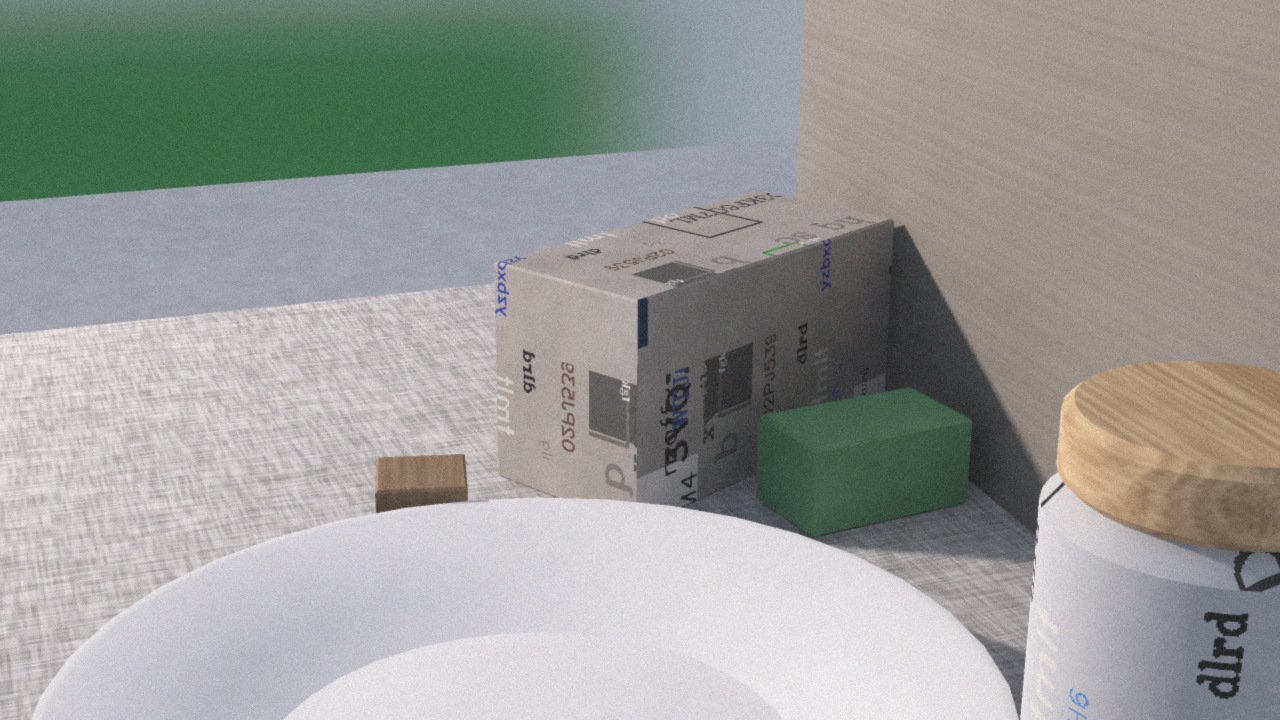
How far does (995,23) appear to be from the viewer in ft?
1.804

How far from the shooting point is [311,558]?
0.492 m

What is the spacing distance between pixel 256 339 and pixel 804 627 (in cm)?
33.9

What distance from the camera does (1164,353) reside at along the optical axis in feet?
1.564

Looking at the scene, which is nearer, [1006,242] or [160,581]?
[160,581]

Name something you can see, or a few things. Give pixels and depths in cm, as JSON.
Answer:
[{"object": "block", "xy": [862, 460], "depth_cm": 55.0}]

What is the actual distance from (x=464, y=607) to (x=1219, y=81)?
24.0 centimetres

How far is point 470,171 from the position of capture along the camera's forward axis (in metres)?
5.014

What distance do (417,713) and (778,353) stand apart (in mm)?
202

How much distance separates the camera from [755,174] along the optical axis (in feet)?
16.403

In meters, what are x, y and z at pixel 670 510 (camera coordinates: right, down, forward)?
(0.009, 0.043, 0.515)

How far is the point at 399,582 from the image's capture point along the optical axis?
19.40 inches

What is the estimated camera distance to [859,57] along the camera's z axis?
0.651 m

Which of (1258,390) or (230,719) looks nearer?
(1258,390)

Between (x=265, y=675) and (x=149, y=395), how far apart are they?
243mm

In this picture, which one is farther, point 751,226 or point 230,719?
point 751,226

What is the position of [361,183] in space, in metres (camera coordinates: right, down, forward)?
(-0.761, -0.482, 4.871)

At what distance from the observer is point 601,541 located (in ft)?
1.669
